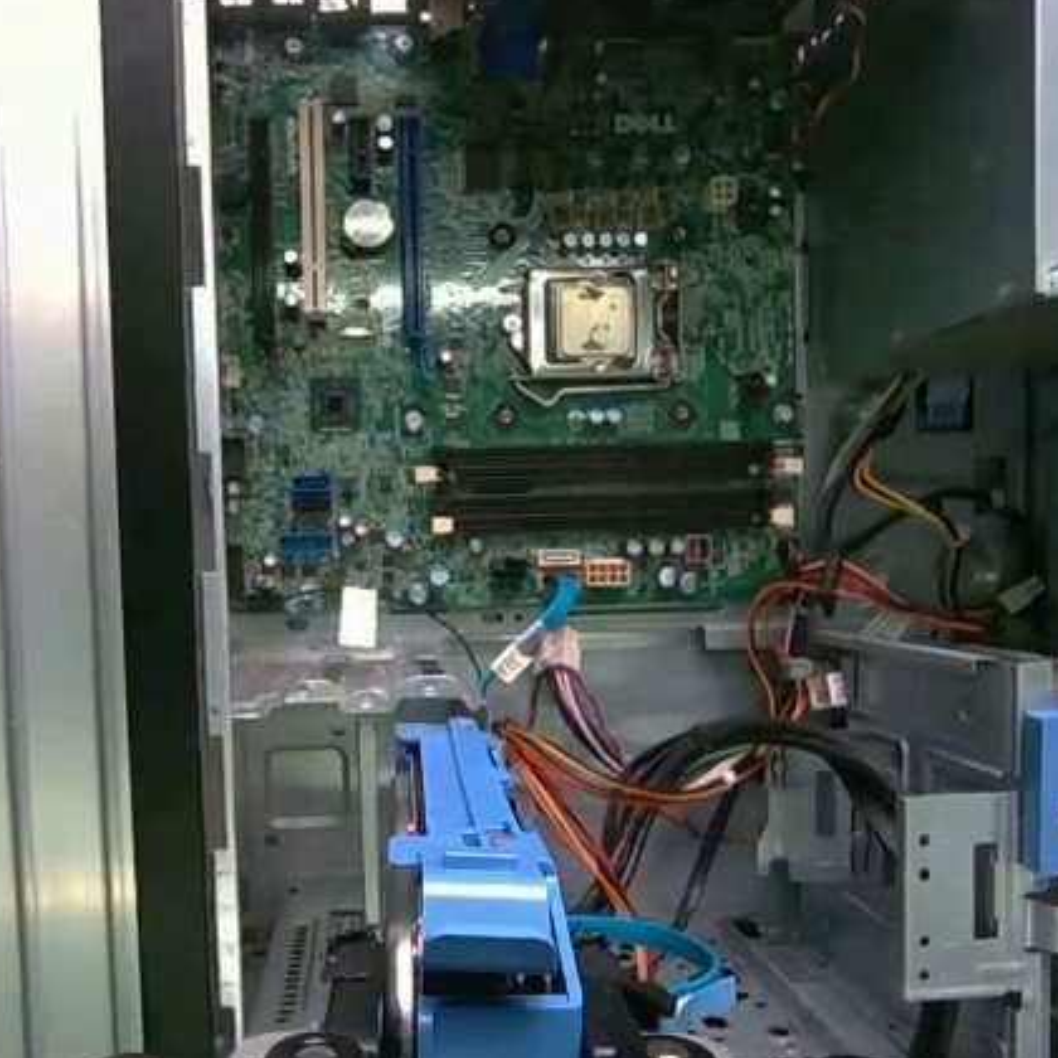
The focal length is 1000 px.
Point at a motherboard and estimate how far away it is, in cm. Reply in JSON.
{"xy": [502, 285], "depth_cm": 41.4}
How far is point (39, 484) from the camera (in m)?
0.431
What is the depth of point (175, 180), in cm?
25.9
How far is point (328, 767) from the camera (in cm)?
43.6
